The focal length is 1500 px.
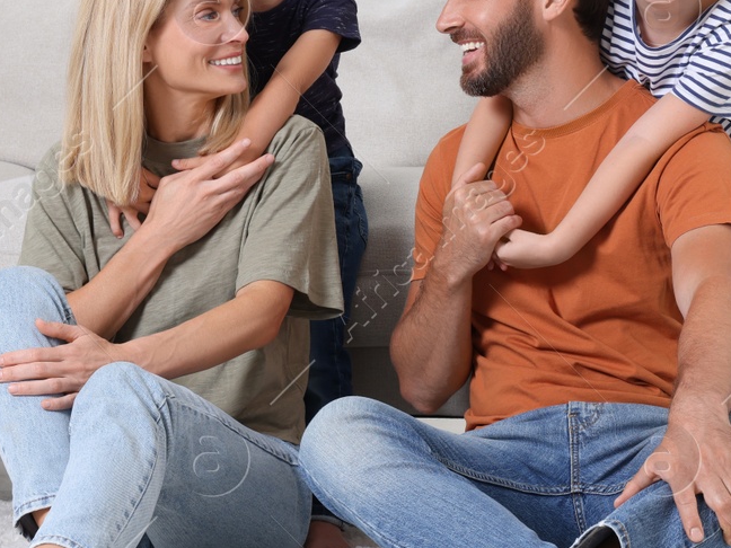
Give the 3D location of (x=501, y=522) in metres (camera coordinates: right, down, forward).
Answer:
(0.12, 0.22, 1.31)

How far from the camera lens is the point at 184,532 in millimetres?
1515

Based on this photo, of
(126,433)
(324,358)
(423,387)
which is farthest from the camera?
(324,358)

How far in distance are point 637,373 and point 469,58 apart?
38 centimetres

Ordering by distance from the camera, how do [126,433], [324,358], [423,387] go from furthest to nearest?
1. [324,358]
2. [423,387]
3. [126,433]

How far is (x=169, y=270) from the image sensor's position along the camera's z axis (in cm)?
158

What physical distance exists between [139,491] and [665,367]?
1.72 ft

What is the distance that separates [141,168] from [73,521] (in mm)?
474

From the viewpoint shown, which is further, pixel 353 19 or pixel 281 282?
pixel 353 19

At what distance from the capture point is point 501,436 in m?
1.45

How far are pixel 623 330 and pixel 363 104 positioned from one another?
1032mm

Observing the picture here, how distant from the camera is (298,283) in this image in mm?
1517

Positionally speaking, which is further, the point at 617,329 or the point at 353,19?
the point at 353,19

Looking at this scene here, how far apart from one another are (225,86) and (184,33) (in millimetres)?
70

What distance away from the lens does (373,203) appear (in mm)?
1909

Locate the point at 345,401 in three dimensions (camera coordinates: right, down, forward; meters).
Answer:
(-0.02, 0.12, 1.41)

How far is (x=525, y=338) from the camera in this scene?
4.96ft

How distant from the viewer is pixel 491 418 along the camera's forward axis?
1.50m

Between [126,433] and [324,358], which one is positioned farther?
[324,358]

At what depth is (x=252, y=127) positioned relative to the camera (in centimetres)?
164

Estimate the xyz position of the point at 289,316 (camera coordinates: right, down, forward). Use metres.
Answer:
(-0.08, 0.04, 1.61)

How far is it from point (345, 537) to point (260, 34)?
2.04 feet

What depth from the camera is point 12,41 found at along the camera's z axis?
2614 millimetres
